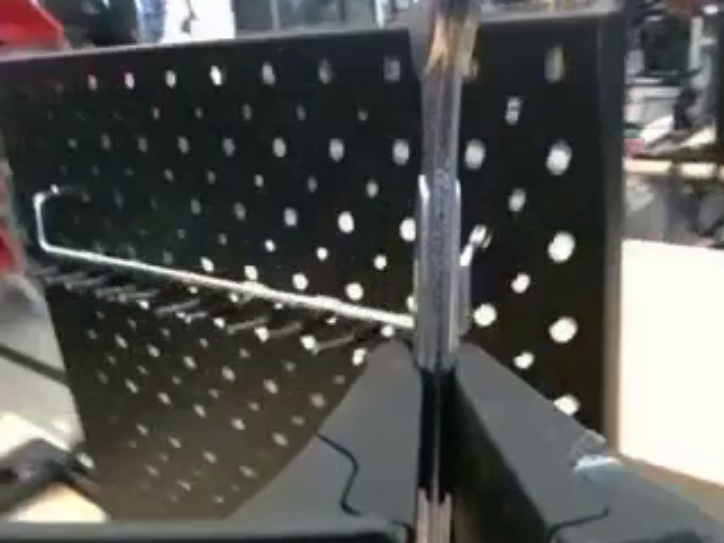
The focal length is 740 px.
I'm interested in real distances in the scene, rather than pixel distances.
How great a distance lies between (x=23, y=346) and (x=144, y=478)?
3.180 meters

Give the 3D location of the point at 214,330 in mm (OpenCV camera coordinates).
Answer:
(-64, 25, 318)

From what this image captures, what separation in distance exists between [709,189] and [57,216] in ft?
6.807

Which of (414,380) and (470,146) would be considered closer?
(414,380)

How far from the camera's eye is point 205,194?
28.9 centimetres

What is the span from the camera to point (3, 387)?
2895mm

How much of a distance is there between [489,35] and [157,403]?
0.837ft

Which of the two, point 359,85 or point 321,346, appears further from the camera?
point 321,346

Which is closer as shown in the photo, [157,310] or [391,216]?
[391,216]

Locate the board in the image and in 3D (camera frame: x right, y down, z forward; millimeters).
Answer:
[312,216], at (-18, -19, 258)

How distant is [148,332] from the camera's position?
34.9 centimetres

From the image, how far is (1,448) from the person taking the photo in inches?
31.72

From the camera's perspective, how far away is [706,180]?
205.0 centimetres

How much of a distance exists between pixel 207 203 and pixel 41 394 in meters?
2.818

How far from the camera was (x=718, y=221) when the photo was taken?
211.5 cm

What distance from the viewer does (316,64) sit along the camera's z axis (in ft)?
0.765

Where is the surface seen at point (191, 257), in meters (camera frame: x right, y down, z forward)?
(-0.072, -0.006, 0.308)

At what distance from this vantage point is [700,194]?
6.906 ft
